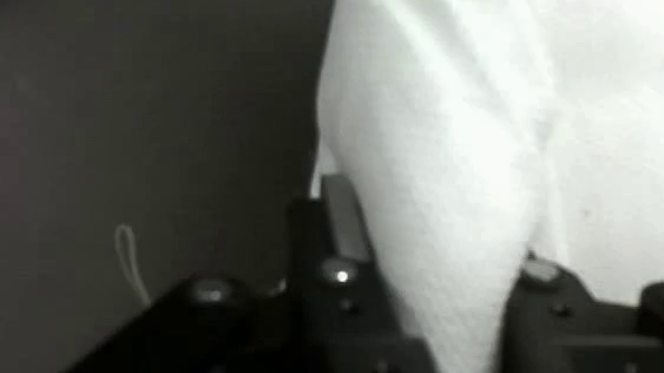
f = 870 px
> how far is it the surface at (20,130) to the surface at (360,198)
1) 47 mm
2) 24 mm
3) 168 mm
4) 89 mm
4) 89 mm
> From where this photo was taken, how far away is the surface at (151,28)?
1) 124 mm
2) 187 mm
2) 187 mm
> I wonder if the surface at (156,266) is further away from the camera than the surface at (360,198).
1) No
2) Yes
2) Yes
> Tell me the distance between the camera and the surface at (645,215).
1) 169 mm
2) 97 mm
1) 169 mm
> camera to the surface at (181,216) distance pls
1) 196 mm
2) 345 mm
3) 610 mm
1) 196 mm
